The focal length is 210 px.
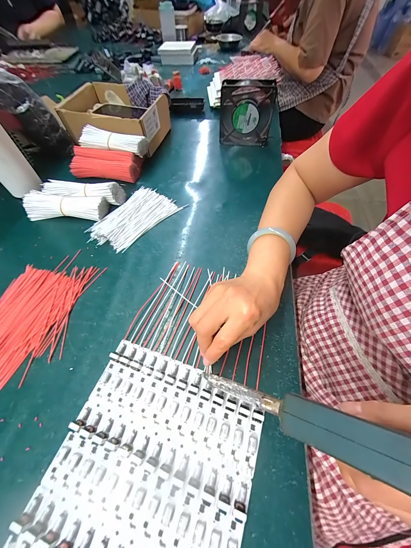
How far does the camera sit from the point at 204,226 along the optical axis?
39.4cm

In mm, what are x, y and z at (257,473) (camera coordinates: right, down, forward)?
(52, 196, 207)

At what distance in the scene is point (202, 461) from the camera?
0.694 ft

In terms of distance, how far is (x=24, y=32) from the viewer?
5.140 feet

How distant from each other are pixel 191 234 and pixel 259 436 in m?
0.303

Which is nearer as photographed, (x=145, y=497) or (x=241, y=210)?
(x=145, y=497)

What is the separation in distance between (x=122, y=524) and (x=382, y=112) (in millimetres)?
443

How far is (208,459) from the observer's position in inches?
8.35

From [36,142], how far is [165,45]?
1034mm

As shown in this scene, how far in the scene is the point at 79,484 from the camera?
0.671 ft

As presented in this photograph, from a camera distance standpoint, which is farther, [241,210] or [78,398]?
[241,210]

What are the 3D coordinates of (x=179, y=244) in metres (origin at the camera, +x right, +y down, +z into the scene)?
(-0.046, -0.052, 0.372)

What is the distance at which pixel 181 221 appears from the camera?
1.329 feet

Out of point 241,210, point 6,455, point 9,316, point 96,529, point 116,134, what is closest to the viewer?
point 96,529

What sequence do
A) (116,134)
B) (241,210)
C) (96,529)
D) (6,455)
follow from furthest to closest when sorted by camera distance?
(116,134) → (241,210) → (6,455) → (96,529)

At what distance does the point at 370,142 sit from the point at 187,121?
56.1 centimetres

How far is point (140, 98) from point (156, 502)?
0.792 metres

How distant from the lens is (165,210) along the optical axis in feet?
1.379

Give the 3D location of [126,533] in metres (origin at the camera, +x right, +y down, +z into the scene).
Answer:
(-0.070, 0.230, 0.186)

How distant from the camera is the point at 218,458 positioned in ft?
0.698

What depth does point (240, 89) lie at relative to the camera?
0.460m

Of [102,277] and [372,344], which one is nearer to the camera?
[372,344]
